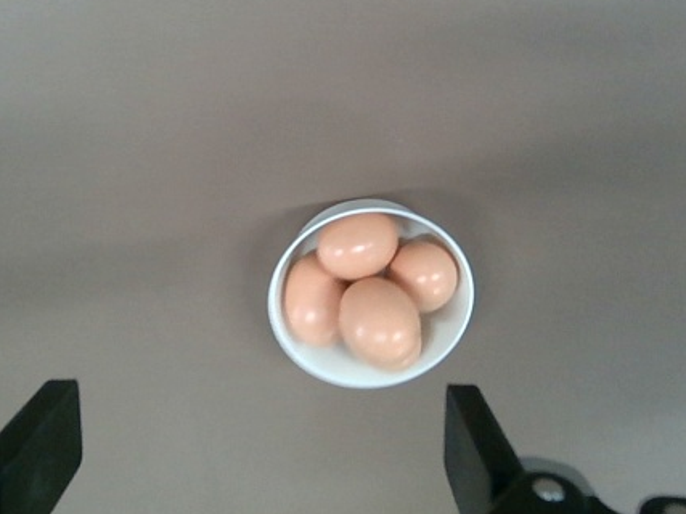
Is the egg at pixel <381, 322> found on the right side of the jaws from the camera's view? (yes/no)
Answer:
yes
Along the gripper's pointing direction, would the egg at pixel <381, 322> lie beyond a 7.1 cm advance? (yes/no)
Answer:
yes
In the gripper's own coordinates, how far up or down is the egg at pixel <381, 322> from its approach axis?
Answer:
3.9 cm down
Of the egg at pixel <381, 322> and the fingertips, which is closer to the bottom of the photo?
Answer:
the fingertips
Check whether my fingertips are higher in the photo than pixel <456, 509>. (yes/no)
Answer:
yes
